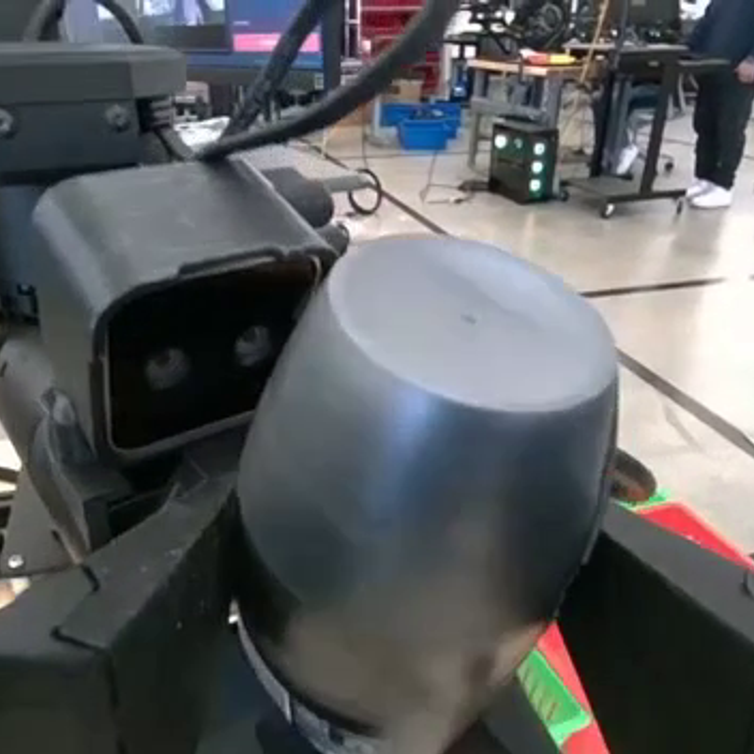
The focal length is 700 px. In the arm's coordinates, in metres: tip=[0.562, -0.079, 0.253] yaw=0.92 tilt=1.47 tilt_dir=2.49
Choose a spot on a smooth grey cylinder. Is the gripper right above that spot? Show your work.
Smooth grey cylinder: pixel (425, 472)
Going straight down, the gripper lands at: (390, 507)
Offset right in the image: about 0.001 m
Offset up in the image: about -0.027 m (measured in the arm's xy plane; from this camera angle, the point appears above the landing spot)
Image right, in the arm's axes = (cos(yaw), sin(yaw)) = (cos(0.92), sin(0.92)) = (0.606, 0.796)
Image up, in the arm's axes = (-sin(yaw), cos(yaw)) = (-0.796, 0.606)
Move = offset right * image right + offset up * image up = 0.001 * (0.606, 0.796) + (-0.027) * (-0.796, 0.606) = (0.022, -0.016) m
Target = tip + move = (0.562, -0.079) + (0.022, -0.016) = (0.584, -0.095) m
Distance to move = sqrt(0.022^2 + (-0.016)^2) = 0.027 m
Lined up (within 0.02 m)? 0.027 >= 0.02, so no
